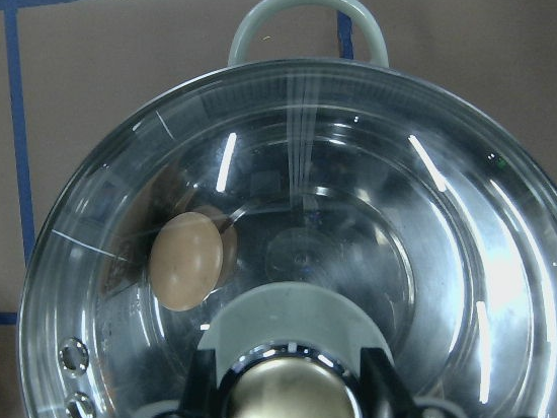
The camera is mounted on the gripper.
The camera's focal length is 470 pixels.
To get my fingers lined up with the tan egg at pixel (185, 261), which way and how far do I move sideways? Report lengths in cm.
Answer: Left 5.0 cm
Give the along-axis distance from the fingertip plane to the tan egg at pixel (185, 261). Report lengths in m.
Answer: 0.108 m
